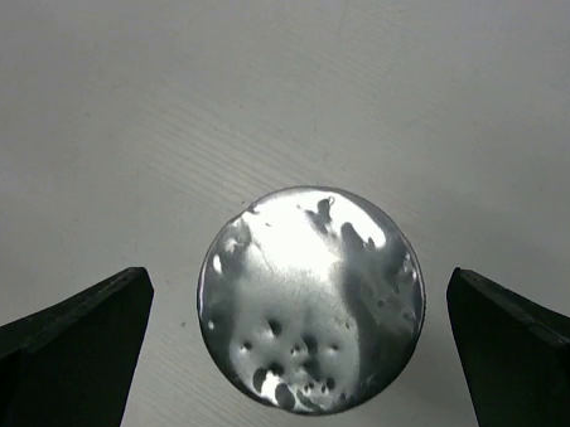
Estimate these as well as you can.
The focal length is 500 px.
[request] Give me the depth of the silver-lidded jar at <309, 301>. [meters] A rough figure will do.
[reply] That's 0.12 m.
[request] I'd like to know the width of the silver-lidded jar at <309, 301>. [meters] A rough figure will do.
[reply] Roughly 0.06 m.
